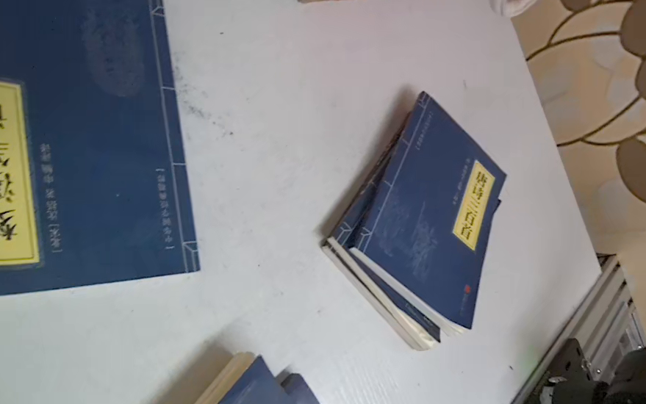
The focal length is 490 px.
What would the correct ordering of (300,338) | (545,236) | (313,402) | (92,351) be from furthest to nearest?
(545,236) → (300,338) → (313,402) → (92,351)

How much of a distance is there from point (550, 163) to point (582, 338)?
0.226 metres

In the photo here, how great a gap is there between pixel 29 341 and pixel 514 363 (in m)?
0.441

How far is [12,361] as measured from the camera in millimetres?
275

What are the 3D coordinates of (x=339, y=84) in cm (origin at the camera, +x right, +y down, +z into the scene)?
(1.8, -9.9, 45.0)

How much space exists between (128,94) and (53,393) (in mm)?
167

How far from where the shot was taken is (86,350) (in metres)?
0.294

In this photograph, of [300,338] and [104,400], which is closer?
[104,400]

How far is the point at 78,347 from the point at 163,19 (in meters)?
0.204

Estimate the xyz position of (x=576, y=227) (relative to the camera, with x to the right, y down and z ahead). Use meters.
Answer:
(0.360, 0.034, 0.652)

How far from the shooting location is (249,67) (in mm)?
398

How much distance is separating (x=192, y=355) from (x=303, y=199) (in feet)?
0.450

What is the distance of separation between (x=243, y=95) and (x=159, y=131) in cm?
7.7

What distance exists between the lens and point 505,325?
51.4 cm

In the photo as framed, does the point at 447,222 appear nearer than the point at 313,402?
No

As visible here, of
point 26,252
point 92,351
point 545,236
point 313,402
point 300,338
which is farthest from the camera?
point 545,236

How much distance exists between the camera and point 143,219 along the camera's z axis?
317 millimetres

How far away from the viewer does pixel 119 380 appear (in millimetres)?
300

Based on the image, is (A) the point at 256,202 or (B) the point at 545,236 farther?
(B) the point at 545,236

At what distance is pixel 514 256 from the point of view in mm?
550

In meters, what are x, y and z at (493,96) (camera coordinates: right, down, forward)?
(0.216, -0.123, 0.595)

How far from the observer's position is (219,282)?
0.345m

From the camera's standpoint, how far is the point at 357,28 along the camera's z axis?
0.481 meters
